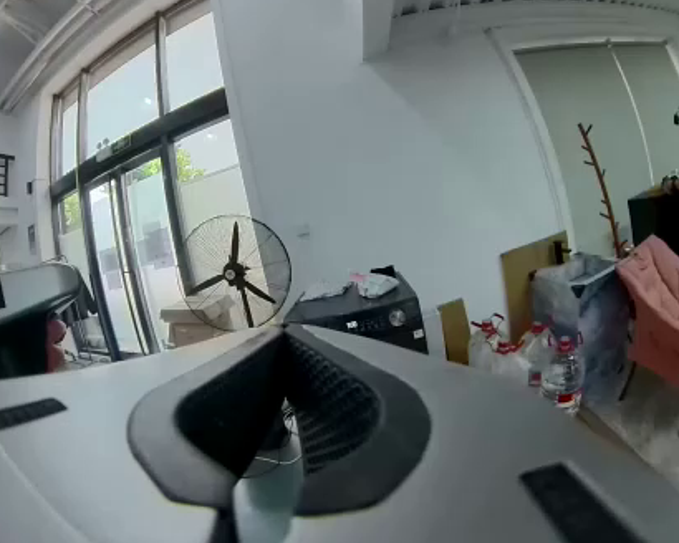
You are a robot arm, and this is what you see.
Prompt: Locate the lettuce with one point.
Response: can't see any lettuce

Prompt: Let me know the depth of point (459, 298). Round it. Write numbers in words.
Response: two hundred twenty-five centimetres

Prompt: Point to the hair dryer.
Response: no hair dryer in this image

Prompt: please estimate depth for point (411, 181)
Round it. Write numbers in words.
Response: two hundred nine centimetres

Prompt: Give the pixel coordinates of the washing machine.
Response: (370, 312)

